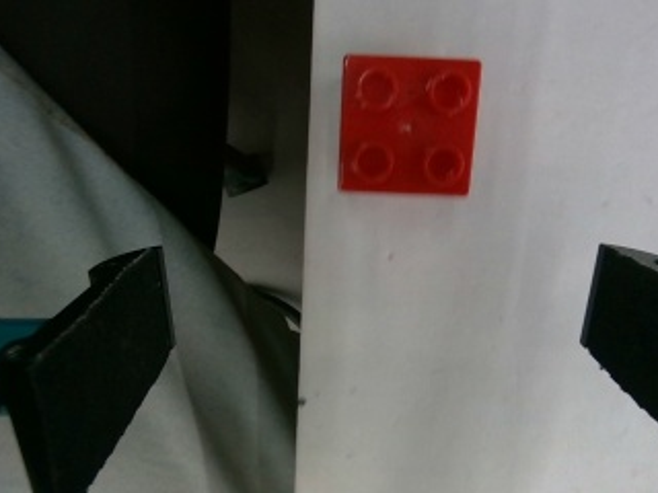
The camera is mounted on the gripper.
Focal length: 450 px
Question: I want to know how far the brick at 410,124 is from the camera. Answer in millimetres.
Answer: 101 mm

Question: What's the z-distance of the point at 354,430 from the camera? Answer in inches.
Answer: 6.3 in

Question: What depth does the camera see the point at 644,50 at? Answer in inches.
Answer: 5.3 in

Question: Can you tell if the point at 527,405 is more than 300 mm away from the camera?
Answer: No

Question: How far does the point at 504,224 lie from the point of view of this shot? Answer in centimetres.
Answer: 14.6 cm

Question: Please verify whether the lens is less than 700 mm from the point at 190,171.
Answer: Yes

